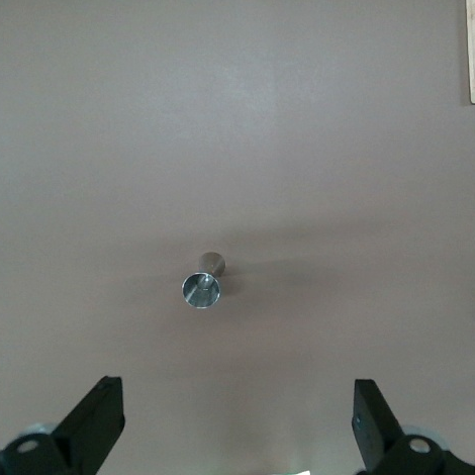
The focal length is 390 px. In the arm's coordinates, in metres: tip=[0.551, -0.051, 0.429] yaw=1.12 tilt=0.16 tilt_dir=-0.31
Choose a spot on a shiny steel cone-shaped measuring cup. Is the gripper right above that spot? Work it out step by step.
Shiny steel cone-shaped measuring cup: pixel (202, 288)
Where the gripper would land: (251, 207)
Offset right in the image ≈ -0.064 m
Offset up in the image ≈ -0.086 m
Image right, in the arm's axes = (cos(yaw), sin(yaw)) = (cos(1.12), sin(1.12)) = (0.436, 0.900)
Image up, in the arm's axes = (-sin(yaw), cos(yaw)) = (-0.900, 0.436)
Move = offset right × image right + offset up × image up = -0.064 × (0.436, 0.900) + (-0.086) × (-0.900, 0.436) = (0.049, -0.095) m
Target = tip + move = (0.551, -0.051) + (0.049, -0.095) = (0.600, -0.146) m
Length of the move = √(0.049² + (-0.095)²) = 0.107 m
Lined up (within 0.02 m)? 0.107 ≥ 0.02, so no
